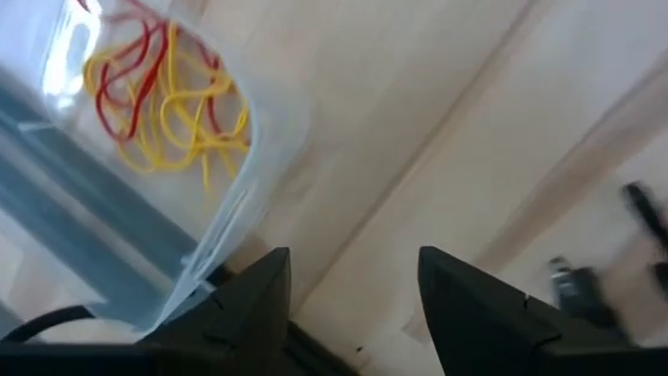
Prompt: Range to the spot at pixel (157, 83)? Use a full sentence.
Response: The camera is separated from the spot at pixel (157, 83) by 24 centimeters.

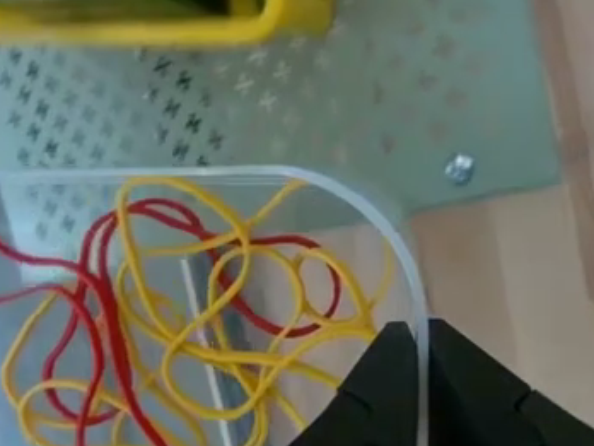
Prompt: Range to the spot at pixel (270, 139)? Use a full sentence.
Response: The camera is separated from the spot at pixel (270, 139) by 20 centimeters.

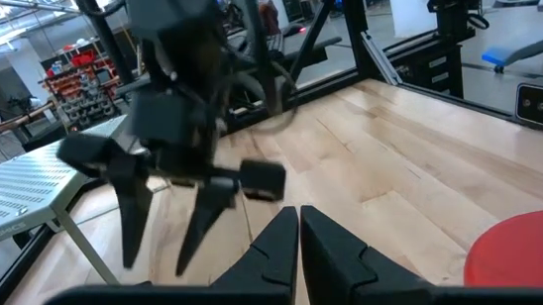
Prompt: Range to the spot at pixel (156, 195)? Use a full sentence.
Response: The camera is separated from the spot at pixel (156, 195) by 59 centimeters.

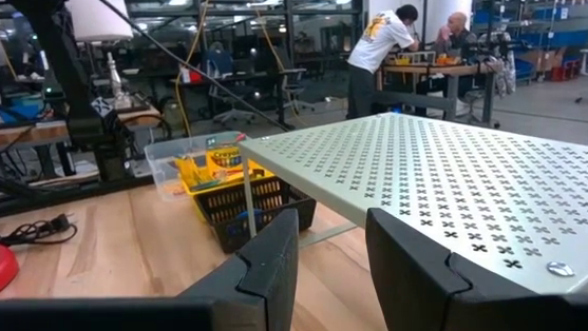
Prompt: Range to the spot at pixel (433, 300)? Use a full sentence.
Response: The camera is separated from the spot at pixel (433, 300) by 6 centimeters.

